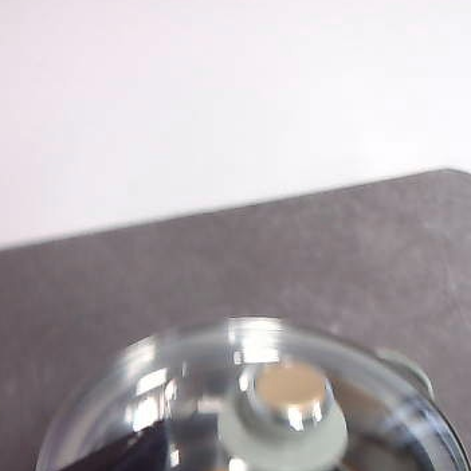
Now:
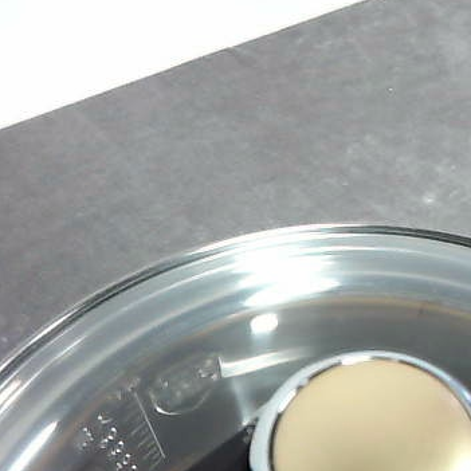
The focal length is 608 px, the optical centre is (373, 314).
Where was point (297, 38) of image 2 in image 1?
[258, 212]
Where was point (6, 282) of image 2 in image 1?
[37, 344]
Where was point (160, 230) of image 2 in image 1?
[149, 324]
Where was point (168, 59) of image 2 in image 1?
[165, 213]
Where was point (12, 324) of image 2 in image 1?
[40, 371]
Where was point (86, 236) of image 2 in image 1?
[97, 322]
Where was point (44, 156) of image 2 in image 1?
[69, 265]
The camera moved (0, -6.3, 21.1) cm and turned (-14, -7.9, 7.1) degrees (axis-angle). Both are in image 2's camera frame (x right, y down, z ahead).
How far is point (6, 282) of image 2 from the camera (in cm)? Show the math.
In image 1: (37, 344)
Lens distortion: small
Corrected for the turn = (37, 344) rotated by (14, 7.9, -7.1) degrees = (134, 231)
Shift in x = 134 − 6 = 128 px
Pixels from centre = 134 − 373 = -239 px
Depth = (focal length × move right − pixels from centre × move ahead) / shift = (608 × 0 − (-239) × 21.1) / 128 = (0 − (-5042.9)) / 128 = 5042.9 / 128 = 39.4 cm
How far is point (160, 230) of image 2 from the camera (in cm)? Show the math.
In image 1: (149, 324)
Lens distortion: small
Corrected for the turn = (149, 324) rotated by (14, 7.9, -7.1) degrees = (230, 198)
Shift in x = 230 − 160 = 70 px
Pixels from centre = 230 − 373 = -143 px
Depth = (focal length × move right − pixels from centre × move ahead) / shift = (608 × 0 − (-143) × 21.1) / 70 = (0 − (-3017.3)) / 70 = 3017.3 / 70 = 43.1 cm
